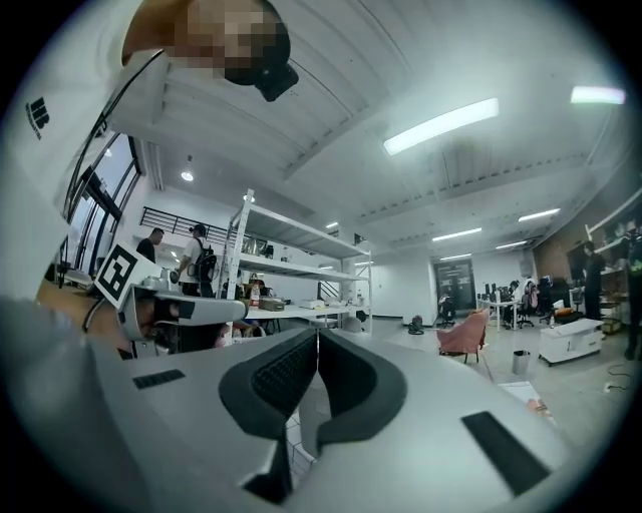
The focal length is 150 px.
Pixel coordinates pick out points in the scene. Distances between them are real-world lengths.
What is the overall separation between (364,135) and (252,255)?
1826mm

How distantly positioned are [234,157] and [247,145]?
0.341 metres

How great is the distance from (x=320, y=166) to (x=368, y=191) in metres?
1.016

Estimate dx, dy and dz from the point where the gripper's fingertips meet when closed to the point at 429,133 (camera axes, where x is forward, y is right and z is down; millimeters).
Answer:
(870, 1033, -1157)

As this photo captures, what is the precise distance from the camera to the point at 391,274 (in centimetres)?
560.9

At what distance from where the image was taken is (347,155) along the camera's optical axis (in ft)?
5.961

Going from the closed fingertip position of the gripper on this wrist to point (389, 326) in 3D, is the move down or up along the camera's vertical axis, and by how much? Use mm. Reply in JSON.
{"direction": "down", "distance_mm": 2553}

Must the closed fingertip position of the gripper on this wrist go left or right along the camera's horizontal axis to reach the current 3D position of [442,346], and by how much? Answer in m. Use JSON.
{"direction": "right", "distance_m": 1.971}

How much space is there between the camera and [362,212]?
322.9 cm

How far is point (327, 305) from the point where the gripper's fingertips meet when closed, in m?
2.020

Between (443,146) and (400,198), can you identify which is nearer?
(443,146)

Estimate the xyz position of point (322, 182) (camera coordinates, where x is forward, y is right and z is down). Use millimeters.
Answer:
(2397, 62, -1186)

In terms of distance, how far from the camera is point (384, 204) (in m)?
2.852

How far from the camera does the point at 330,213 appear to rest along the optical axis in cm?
287.1

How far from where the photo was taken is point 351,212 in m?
3.281

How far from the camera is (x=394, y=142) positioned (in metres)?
1.174

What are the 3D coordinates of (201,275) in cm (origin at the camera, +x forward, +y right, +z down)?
(182.8, -169.4, 32.0)

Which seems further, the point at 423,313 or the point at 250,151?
the point at 423,313

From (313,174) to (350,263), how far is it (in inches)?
66.07

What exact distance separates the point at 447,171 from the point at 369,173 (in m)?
1.280

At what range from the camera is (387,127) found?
4.354ft

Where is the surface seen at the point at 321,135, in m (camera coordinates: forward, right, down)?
(1.563, 0.033, -1.436)

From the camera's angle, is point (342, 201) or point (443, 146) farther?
point (342, 201)

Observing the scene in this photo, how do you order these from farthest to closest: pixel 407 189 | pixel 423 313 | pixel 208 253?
pixel 423 313 > pixel 407 189 > pixel 208 253

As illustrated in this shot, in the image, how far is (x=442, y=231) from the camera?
3712 mm

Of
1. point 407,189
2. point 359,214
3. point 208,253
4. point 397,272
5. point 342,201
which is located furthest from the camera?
point 397,272

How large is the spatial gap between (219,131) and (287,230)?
1622 millimetres
